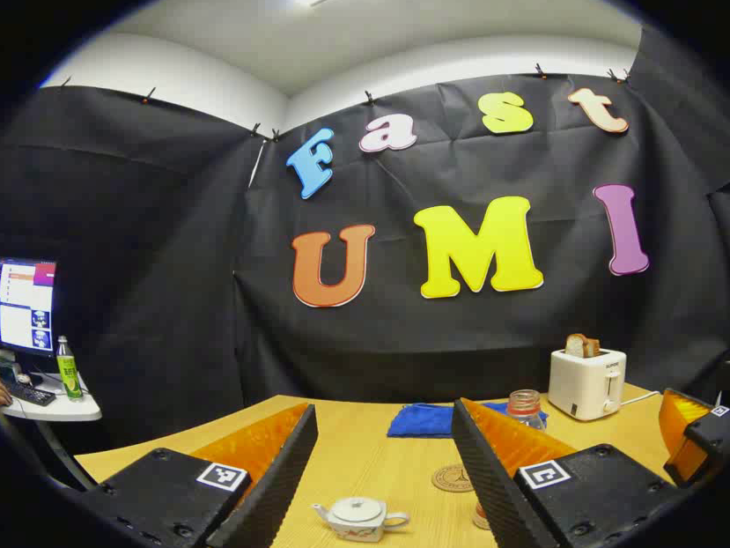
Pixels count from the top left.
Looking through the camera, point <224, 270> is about 97.6 centimeters away.
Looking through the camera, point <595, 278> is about 54.5 centimeters away.
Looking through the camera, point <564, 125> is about 66.9 centimeters away.
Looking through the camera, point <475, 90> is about 86.8 centimeters away.
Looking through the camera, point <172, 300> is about 78.8 centimeters away.
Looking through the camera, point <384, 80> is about 121.9 centimeters away.
